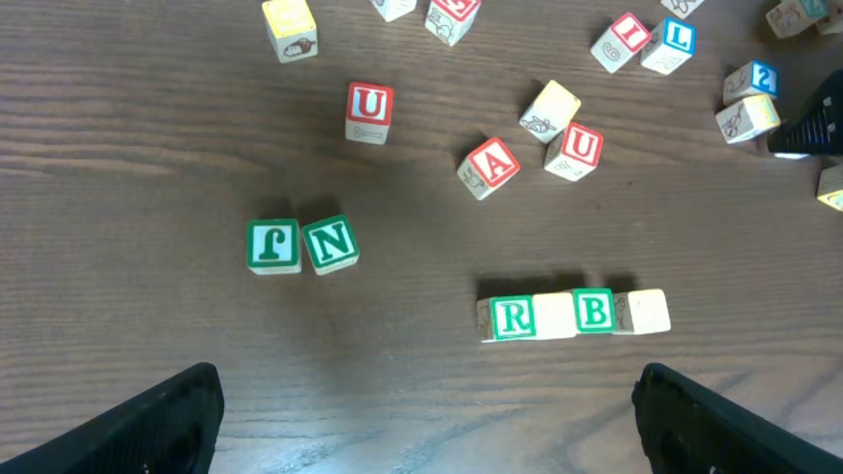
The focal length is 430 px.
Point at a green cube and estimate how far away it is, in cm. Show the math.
Pixel: (273, 250)
Endpoints: (273, 220), (273, 274)
Span in pixels = 274 - 220 = 54 px
Real span ≈ 3.3 cm
Distance from the camera = focal length * real span / span in pixels = 430 * 3.3 / 54 = 26.3 cm
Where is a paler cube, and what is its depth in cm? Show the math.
Pixel: (672, 46)
Endpoints: (652, 38), (690, 57)
Span in pixels = sqrt((690 - 652)^2 + (57 - 38)^2) = 42 px
Real span ≈ 3.6 cm
Distance from the camera = focal length * real span / span in pixels = 430 * 3.6 / 42 = 36.9 cm
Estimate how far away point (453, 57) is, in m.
0.351
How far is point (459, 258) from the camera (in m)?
0.315
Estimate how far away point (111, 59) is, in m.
0.296
